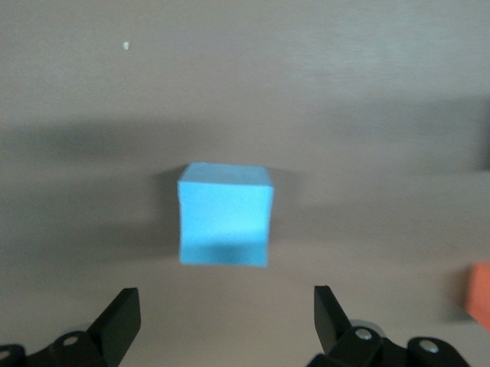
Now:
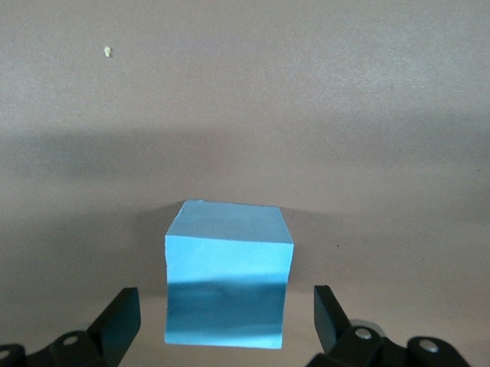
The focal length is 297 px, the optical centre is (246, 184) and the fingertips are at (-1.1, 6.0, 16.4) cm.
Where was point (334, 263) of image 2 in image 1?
[309, 211]
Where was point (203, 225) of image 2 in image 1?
[206, 176]
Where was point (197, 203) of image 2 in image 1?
[200, 164]
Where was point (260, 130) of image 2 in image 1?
[248, 105]
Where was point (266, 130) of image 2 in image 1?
[253, 105]
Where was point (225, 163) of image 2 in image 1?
[221, 132]
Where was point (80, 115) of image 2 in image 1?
[106, 97]
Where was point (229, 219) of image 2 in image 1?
[225, 173]
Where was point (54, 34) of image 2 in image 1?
[85, 32]
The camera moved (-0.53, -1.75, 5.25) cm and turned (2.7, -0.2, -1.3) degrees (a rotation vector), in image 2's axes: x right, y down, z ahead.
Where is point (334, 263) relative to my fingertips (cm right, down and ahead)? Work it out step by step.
Same point in image 1: (309, 211)
Lens distortion: small
Without the rotation = (309, 211) rotated by (-2.7, 0.2, 1.3) degrees = (310, 227)
Disparity in y = 227 − 263 = -36 px
Pixels from centre = 227 − 184 = 43 px
Depth = (focal length × move down − pixels from centre × move ahead) ÷ disparity = (297 × (-1.75) − 43 × 5.25) ÷ (-36) = (-519.75 − 225.75) ÷ (-36) = -745.5 ÷ (-36) = 20.7 cm
Right of the camera = (x − centre x) × depth ÷ focal length = (334 − 246) × 20.7 ÷ 297 = 6.1 cm
Down from the camera = (y − centre y) × depth ÷ focal length = (263 − 184) × 20.7 ÷ 297 = 5.5 cm
From the fingertips = (right, down, depth) − fingertips = (6.1, 5.5, 20.7) − (-1.1, 6.0, 16.4) = (7.2, -0.5, 4.3) cm
Between the fingers? no
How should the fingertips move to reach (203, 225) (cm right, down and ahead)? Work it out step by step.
Same point in image 1: (206, 176)
Lens distortion: small
Without the rotation = (206, 176) rotated by (-2.7, 0.2, 1.3) degrees = (207, 189)
Disparity in y = 189 − 225 = -36 px
Pixels from centre = 189 − 184 = 5 px
Depth = (focal length × move down − pixels from centre × move ahead) ÷ disparity = (297 × (-1.75) − 5 × 5.25) ÷ (-36) = (-519.75 − 26.25) ÷ (-36) = -546 ÷ (-36) = 15.2 cm
Right of the camera = (x − centre x) × depth ÷ focal length = (203 − 246) × 15.2 ÷ 297 = -2.2 cm
Down from the camera = (y − centre y) × depth ÷ focal length = (225 − 184) × 15.2 ÷ 297 = 2.1 cm
From the fingertips = (right, down, depth) − fingertips = (-2.2, 2.1, 15.2) − (-1.1, 6.0, 16.4) = (-1.1, -3.9, -1.2) cm
Between the fingers? no
